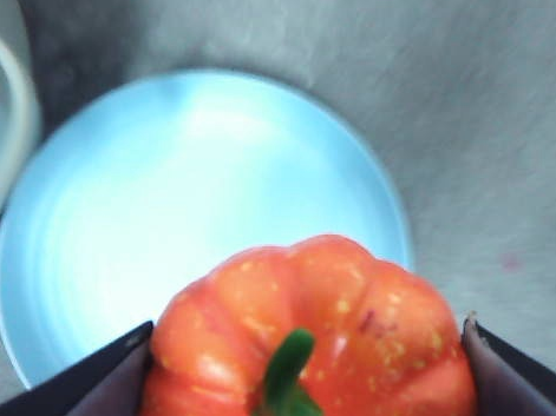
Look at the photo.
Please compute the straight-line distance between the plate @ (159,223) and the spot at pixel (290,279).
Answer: 0.186 m
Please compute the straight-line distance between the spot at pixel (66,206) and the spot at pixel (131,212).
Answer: 0.031 m
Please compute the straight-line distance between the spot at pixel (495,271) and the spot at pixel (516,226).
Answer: 0.030 m
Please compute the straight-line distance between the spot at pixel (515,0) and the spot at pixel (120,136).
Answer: 0.237 m
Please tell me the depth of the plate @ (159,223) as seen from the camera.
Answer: 0.285 m
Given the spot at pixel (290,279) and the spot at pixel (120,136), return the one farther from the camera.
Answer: the spot at pixel (120,136)
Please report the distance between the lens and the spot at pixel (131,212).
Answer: 0.284 m
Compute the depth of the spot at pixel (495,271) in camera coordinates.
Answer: 0.307 m
